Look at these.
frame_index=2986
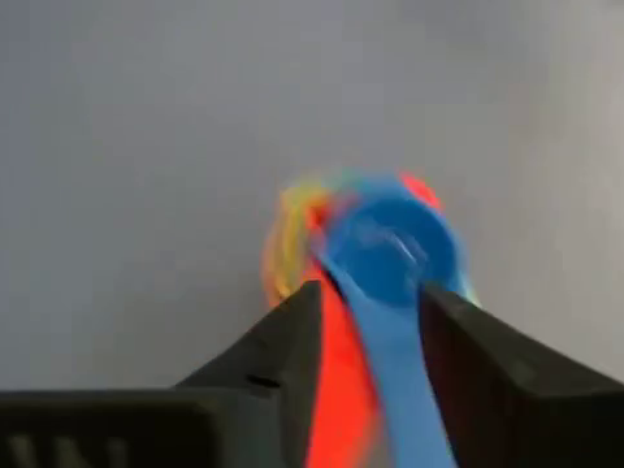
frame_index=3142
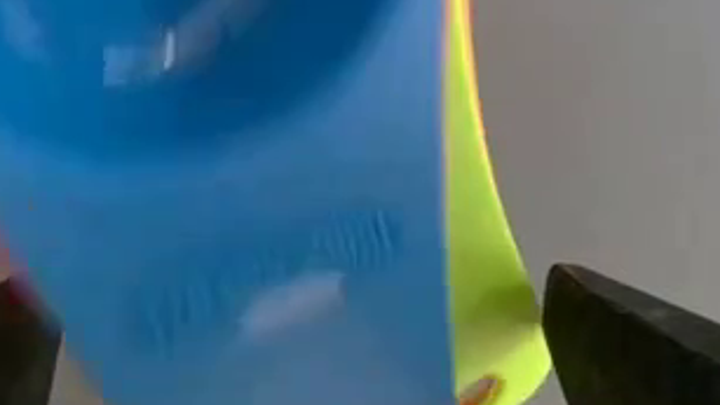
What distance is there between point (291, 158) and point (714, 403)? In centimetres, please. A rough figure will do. About 5 cm, straight-line.
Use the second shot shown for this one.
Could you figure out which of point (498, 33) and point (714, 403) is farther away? Point (498, 33) is further away.
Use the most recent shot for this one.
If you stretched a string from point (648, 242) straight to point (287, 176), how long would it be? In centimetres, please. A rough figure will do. Just about 11 cm.
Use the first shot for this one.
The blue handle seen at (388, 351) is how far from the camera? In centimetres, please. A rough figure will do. Maybe 14 cm.
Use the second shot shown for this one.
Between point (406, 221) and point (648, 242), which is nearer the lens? Point (406, 221), I think.
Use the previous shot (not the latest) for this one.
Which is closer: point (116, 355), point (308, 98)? Point (116, 355) is the nearer one.
